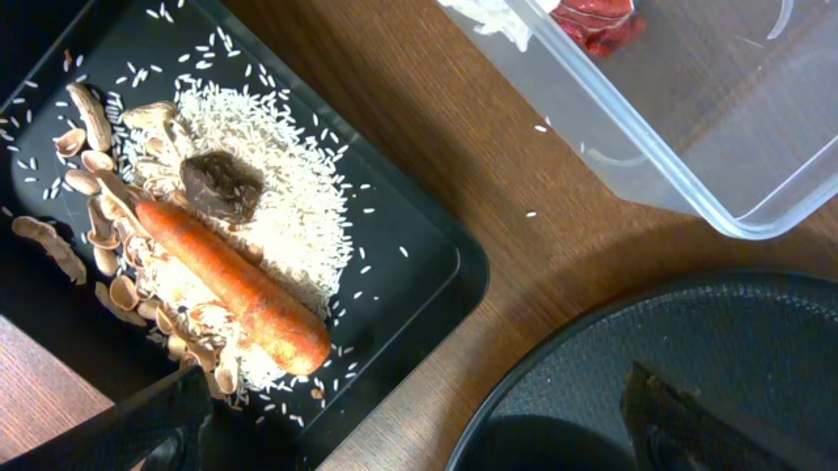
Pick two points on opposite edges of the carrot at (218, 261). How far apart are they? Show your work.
Physical span ~ 12.5 cm
Edge pixels: (158, 201), (321, 364)
Span in pixels = sqrt((321 - 158)**2 + (364 - 201)**2) = 231 px
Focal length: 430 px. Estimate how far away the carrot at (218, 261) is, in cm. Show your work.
Depth = focal length * physical span / span in pixels = 430 * 12.5 / 231 = 23.3 cm
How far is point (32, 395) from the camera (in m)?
0.258
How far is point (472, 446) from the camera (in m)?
0.260
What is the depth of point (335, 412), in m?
0.256
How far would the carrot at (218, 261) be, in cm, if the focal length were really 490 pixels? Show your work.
Depth = focal length * physical span / span in pixels = 490 * 12.5 / 231 = 26.5 cm
